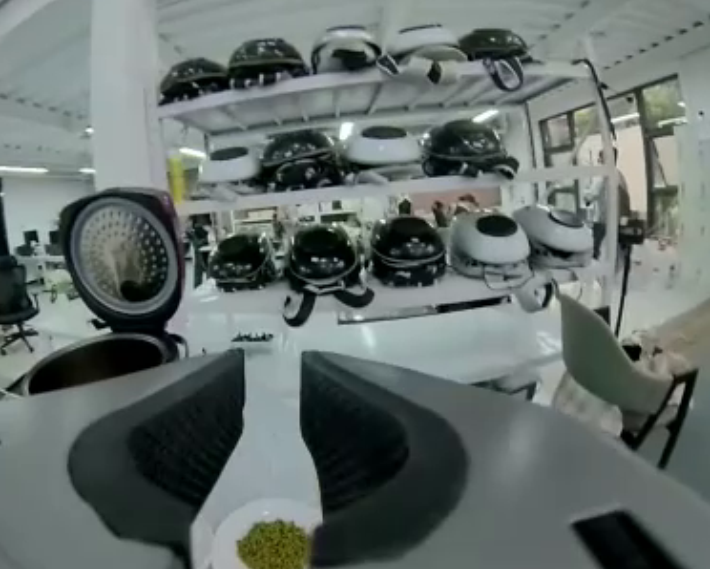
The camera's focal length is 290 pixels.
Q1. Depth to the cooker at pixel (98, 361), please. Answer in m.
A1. 0.413

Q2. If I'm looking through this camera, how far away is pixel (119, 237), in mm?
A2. 411

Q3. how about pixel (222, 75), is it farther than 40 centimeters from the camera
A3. Yep.

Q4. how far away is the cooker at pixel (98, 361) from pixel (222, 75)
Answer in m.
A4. 1.158

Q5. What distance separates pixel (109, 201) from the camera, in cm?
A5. 37.4

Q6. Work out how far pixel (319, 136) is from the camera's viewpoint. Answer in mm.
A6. 1053

